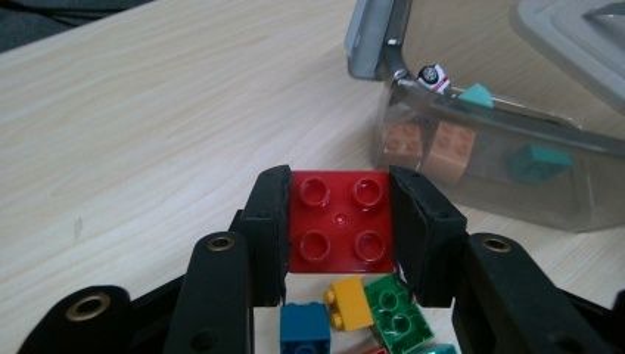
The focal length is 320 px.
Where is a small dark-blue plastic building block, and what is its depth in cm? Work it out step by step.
Location: (304, 322)
Opposite edges: (280, 328), (329, 328)
Span in the image = 329 − 280 = 49 px
True span ≈ 3.1 cm
Distance from the camera = focal length × true span / span in the image = 320 × 3.1 / 49 = 20.2 cm
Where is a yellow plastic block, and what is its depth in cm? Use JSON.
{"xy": [345, 298], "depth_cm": 20.7}
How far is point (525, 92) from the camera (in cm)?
33.0
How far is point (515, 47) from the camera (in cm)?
35.8
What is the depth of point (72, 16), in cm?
120.9
